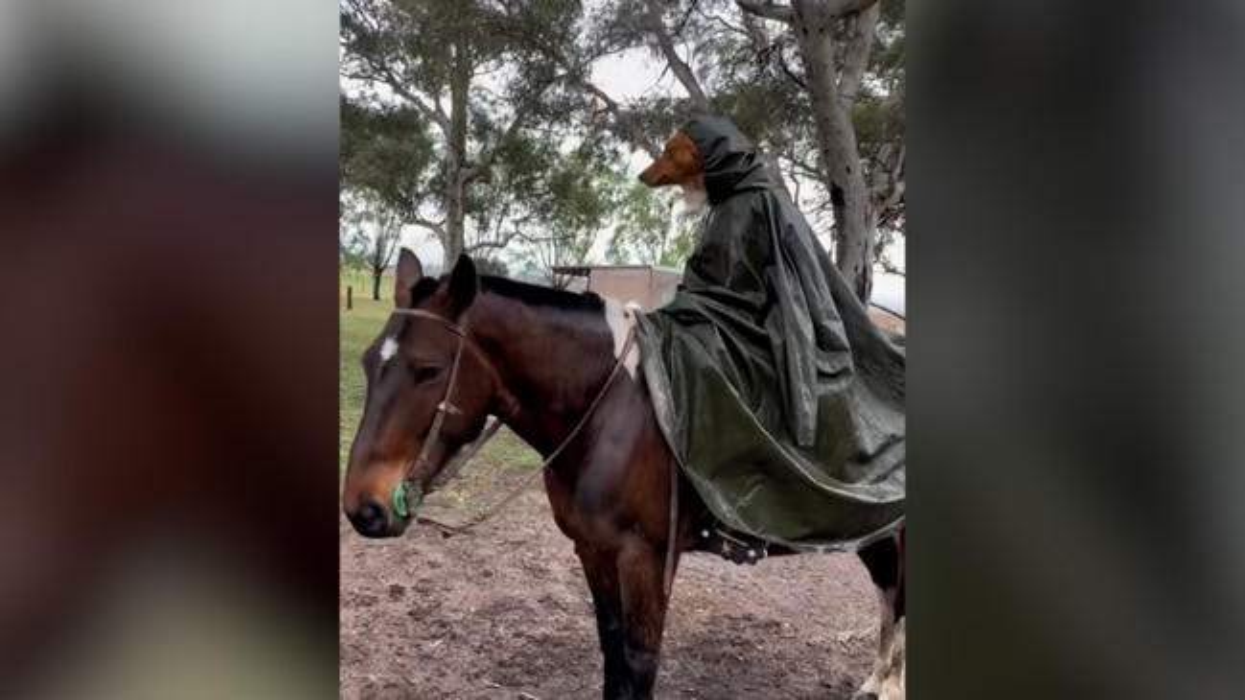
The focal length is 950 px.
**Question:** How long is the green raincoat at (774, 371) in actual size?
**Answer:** In the real world, the longest dimension of the green raincoat at (774, 371) is about 1.12 metres.

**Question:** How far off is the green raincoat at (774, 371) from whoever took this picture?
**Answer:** Looking through the camera, the green raincoat at (774, 371) is about 2.35 metres away.

